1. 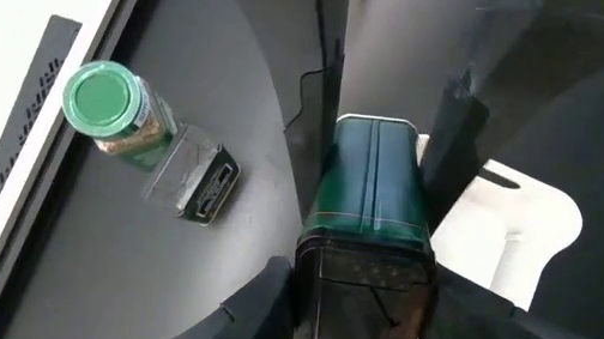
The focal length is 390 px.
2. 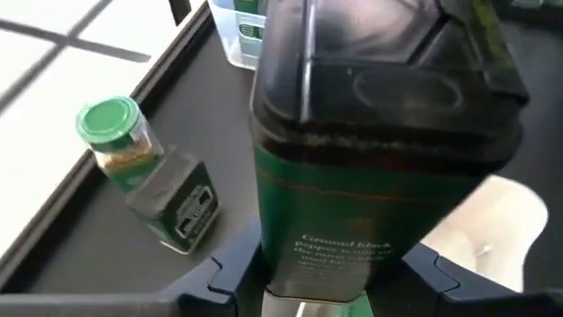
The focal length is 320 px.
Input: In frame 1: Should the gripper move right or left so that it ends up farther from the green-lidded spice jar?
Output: right
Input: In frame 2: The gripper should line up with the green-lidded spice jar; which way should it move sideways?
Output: left
